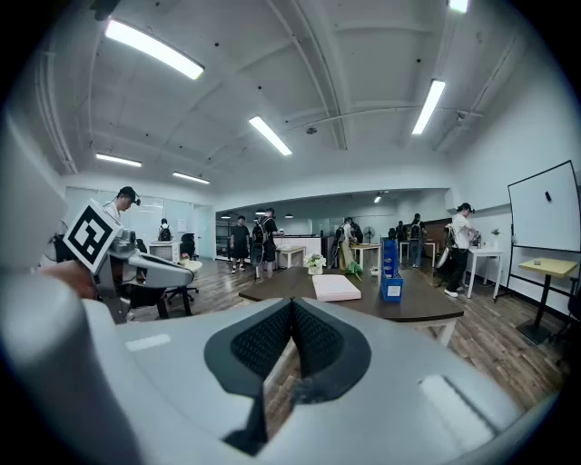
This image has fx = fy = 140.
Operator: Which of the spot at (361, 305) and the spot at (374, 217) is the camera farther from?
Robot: spot at (374, 217)
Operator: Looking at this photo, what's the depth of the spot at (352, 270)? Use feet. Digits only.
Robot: 3.5
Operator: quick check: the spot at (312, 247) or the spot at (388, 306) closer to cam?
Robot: spot at (388, 306)
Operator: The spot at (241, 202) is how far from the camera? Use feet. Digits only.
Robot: 15.5
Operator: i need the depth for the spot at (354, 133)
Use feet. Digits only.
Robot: 8.7
